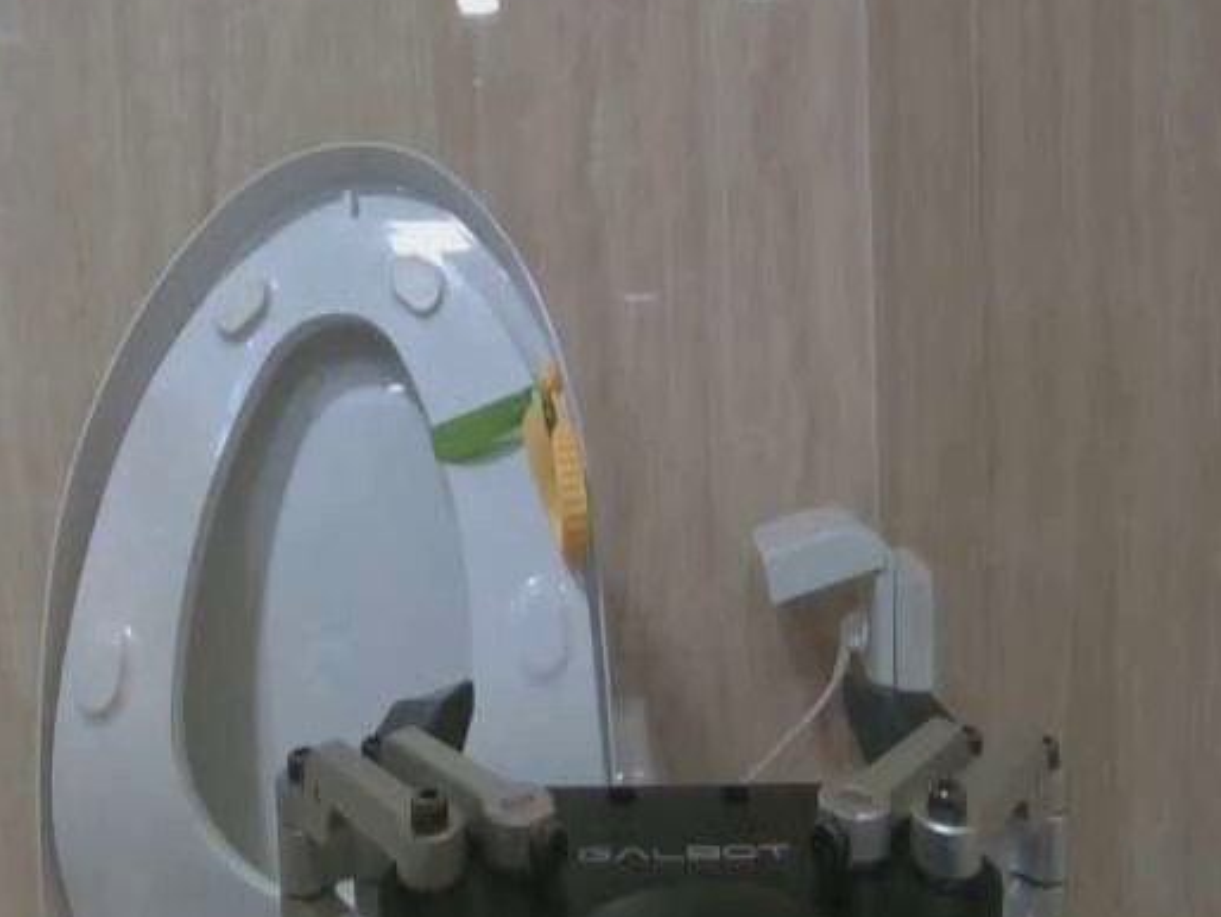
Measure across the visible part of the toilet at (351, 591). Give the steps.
Real size ≈ 36.4 cm
Edges: (52, 576), (600, 604)
Size in pixels = √((600 - 52)² + (604 - 576)²) = 549 px
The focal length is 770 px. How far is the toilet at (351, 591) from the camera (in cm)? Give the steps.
Distance = focal length × real size / size in pixels = 770 × 36.4 / 549 = 51.1 cm
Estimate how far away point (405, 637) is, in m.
0.552
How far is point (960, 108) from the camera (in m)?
0.581
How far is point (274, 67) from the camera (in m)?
0.780
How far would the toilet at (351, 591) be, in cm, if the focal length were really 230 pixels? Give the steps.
Distance = focal length × real size / size in pixels = 230 × 36.4 / 549 = 15.2 cm
